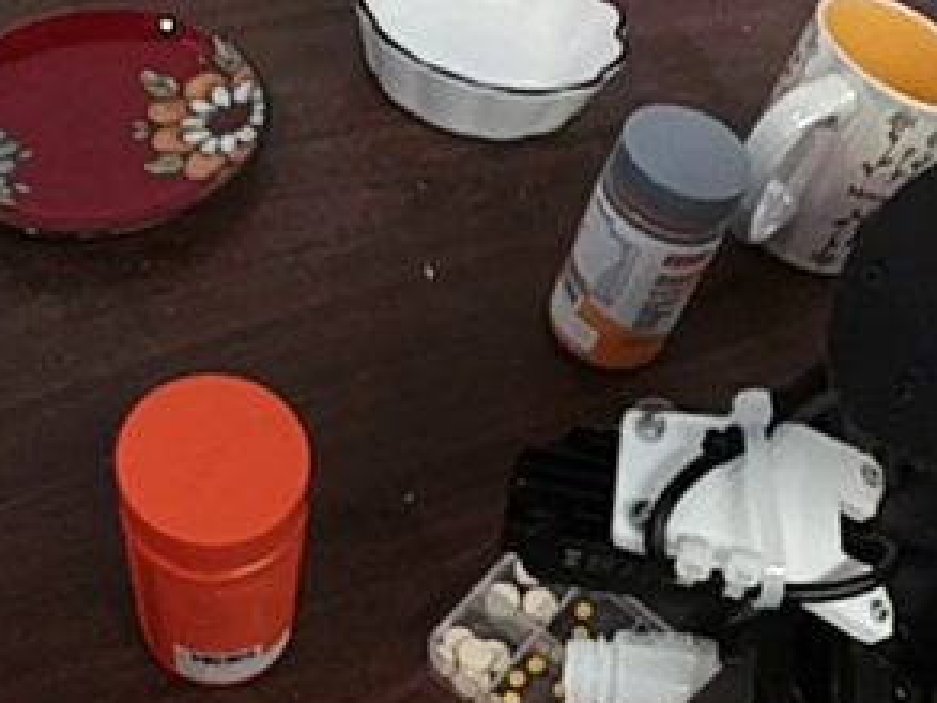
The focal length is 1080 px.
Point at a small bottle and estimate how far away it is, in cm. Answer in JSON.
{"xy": [672, 184], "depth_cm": 37.7}
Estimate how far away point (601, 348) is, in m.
0.448
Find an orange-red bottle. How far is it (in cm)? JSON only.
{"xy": [210, 457], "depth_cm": 26.7}
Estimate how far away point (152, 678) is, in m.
0.332
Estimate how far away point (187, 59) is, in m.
0.485
